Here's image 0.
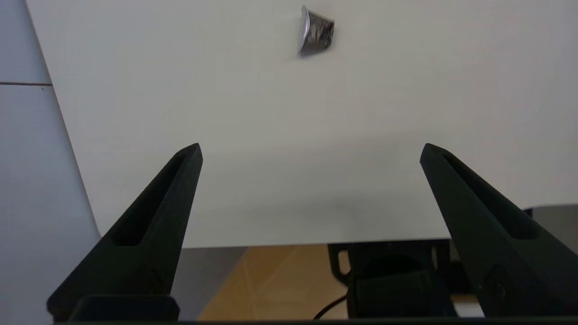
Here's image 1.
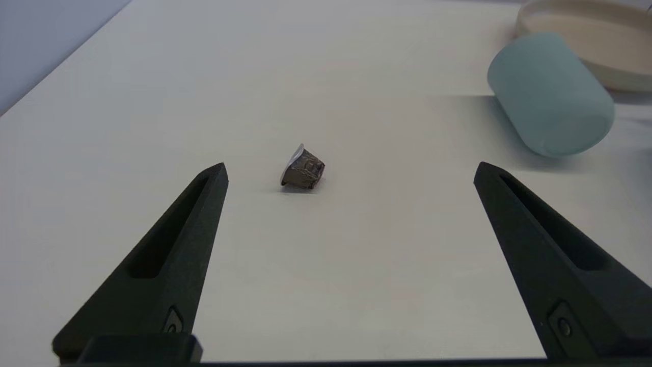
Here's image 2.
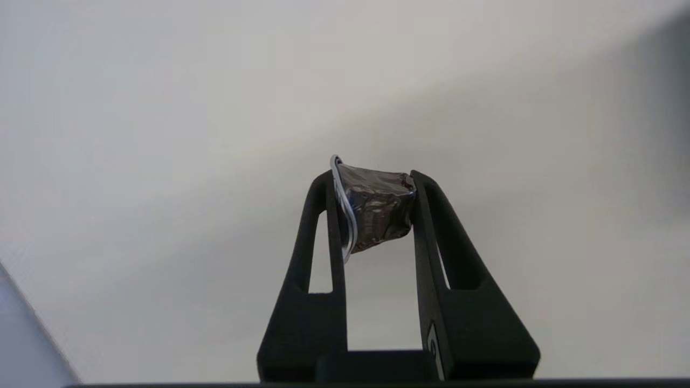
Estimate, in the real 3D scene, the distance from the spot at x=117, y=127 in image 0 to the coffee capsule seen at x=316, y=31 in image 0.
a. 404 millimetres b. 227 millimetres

b

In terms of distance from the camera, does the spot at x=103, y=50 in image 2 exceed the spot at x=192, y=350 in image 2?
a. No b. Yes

a

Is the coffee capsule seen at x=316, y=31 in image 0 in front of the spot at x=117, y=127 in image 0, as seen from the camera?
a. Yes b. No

a

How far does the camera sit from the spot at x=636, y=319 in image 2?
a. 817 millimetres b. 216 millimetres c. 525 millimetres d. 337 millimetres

b

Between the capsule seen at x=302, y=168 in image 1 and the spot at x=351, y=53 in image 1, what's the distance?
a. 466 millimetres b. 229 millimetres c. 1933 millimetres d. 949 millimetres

b

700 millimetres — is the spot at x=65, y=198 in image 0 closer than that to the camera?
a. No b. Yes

b

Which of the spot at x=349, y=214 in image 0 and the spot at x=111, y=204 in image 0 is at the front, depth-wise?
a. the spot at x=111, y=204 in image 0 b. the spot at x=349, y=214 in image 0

b

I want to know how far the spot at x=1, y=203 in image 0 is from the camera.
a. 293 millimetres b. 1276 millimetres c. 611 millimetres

a

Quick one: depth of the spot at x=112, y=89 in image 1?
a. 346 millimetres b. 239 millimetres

a

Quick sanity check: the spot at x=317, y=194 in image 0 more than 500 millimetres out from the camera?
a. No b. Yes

a

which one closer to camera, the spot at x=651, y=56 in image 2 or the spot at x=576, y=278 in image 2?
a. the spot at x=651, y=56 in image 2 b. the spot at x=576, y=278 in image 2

a

